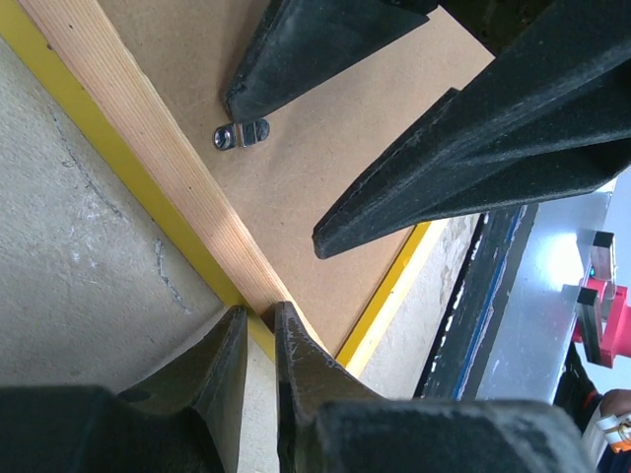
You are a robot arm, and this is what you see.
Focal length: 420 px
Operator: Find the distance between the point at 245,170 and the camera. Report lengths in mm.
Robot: 141
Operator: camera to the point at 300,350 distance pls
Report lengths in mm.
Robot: 98
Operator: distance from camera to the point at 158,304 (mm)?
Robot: 132
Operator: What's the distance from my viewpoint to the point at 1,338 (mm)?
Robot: 99
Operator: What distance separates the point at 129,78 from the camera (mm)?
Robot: 96
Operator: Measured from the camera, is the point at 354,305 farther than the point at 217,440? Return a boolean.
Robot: true
